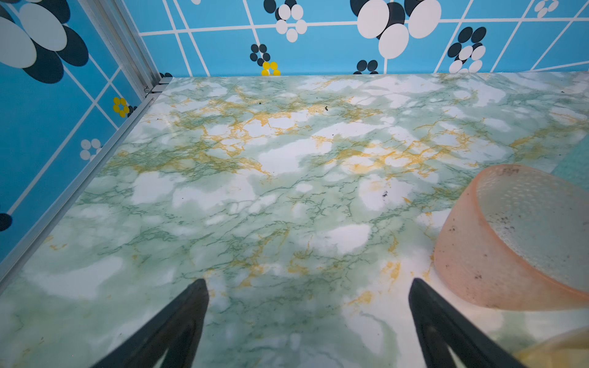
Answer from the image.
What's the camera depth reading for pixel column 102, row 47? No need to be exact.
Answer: Approx. 33 centimeters
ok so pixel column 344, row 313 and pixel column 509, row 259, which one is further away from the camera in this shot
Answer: Pixel column 344, row 313
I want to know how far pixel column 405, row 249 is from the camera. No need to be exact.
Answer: Approx. 18 centimeters
